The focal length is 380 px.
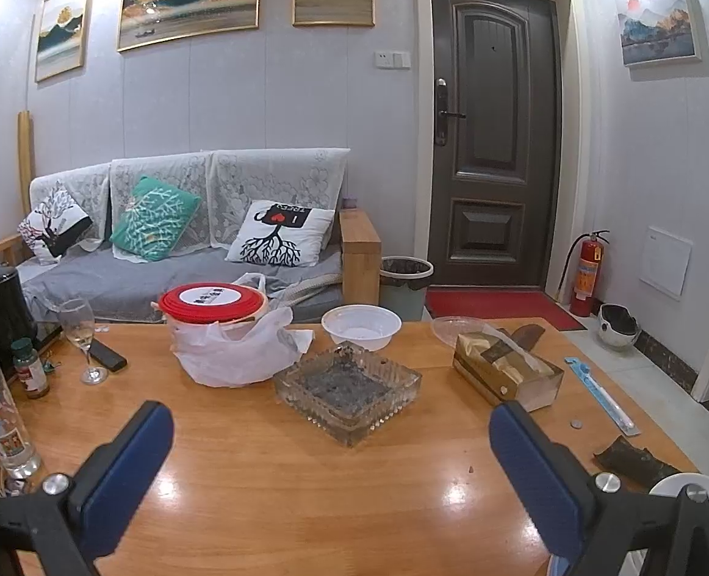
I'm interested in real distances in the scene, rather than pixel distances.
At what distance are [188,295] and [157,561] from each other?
1.349 feet

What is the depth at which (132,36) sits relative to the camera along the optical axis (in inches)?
54.64

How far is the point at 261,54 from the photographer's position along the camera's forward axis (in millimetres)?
1538

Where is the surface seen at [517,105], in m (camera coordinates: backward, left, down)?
(-1.905, -0.990, -1.090)

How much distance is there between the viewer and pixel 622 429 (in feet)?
1.372

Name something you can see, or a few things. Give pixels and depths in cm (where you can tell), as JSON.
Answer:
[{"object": "white bowl", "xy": [360, 326], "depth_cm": 72.0}, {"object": "gold tissue pack", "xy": [505, 369], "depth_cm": 47.9}, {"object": "red-lidded tub", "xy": [215, 309], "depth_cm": 52.1}, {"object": "glass ashtray", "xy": [346, 388]}]

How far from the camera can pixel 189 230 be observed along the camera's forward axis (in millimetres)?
1631

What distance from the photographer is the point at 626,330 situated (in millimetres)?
1511

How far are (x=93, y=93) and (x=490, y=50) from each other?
228.1 centimetres

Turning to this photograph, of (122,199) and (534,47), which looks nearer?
(122,199)

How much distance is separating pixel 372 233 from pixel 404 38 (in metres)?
1.123

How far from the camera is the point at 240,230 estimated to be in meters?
1.562

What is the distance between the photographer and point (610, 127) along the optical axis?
5.358 ft

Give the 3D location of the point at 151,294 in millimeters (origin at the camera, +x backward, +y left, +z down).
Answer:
(-1191, 722, 21)

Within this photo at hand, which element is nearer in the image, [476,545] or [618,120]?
[476,545]

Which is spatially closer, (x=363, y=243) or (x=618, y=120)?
(x=363, y=243)

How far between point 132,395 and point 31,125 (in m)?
2.207

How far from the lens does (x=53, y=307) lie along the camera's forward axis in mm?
1103
